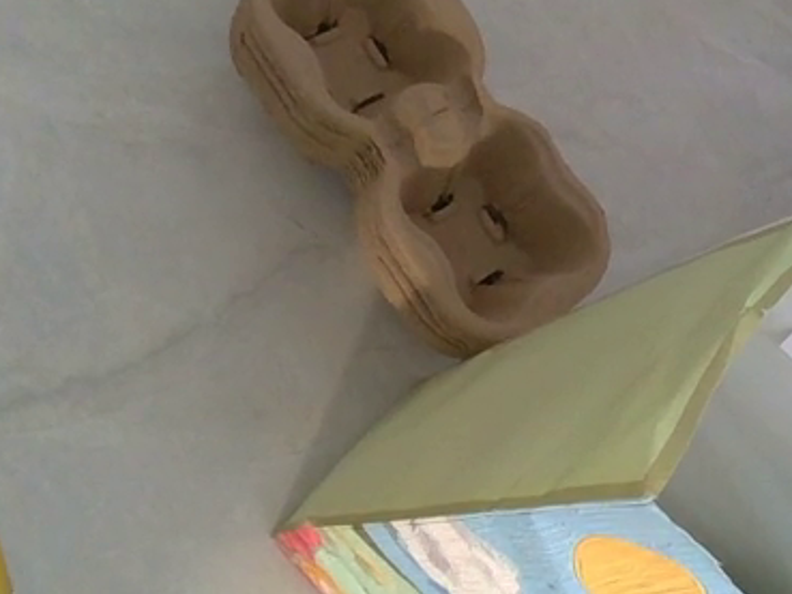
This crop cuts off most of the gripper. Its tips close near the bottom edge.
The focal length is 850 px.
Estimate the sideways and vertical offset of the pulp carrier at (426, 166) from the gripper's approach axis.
right 0.1 cm, then down 6.2 cm
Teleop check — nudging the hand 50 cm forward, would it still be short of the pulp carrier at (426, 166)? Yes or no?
no
